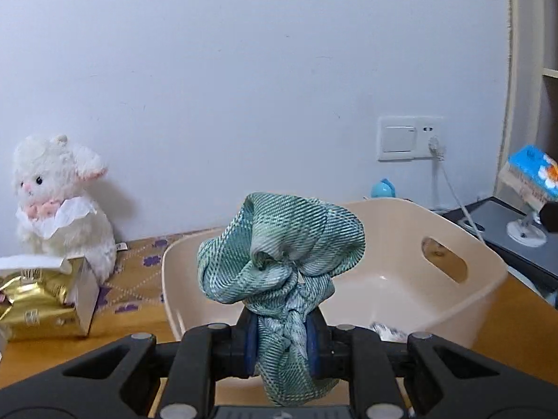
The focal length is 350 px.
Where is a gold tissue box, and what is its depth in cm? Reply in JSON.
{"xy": [45, 296], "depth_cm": 35.7}
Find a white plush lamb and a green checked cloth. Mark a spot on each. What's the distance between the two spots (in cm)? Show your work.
White plush lamb: at (60, 219), depth ≈ 40.6 cm
Green checked cloth: at (277, 255), depth ≈ 12.0 cm
Difference across the image ≈ 30.0 cm
Depth difference = 40.6 - 12.0 = 28.6 cm
Total distance = √(difference across the image² + depth difference²) = √(30.0² + 28.6²) = 41.4 cm
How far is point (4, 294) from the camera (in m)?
0.341
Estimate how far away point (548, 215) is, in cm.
16.5
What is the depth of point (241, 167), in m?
0.605
